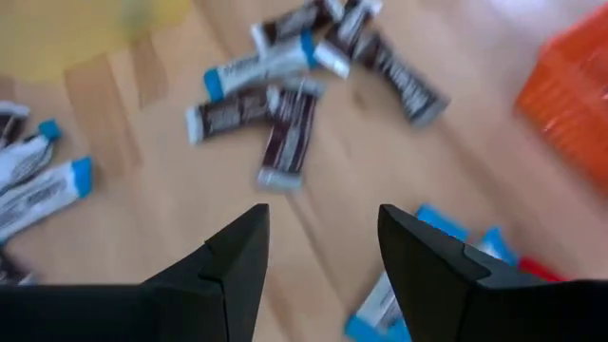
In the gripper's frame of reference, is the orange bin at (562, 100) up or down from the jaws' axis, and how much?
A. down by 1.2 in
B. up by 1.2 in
B.
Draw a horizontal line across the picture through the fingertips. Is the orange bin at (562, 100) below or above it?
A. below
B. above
B.
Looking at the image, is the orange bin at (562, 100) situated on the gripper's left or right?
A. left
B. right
B.
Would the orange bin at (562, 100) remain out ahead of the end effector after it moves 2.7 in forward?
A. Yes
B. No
A.
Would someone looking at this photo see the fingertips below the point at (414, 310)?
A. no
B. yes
A.
